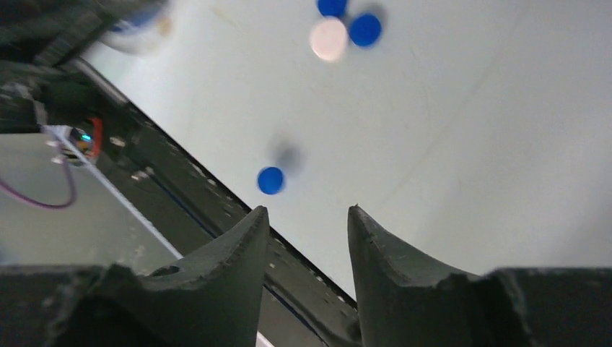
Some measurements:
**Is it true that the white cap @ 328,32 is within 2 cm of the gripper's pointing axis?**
No

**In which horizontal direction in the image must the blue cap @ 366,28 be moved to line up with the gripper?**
Left

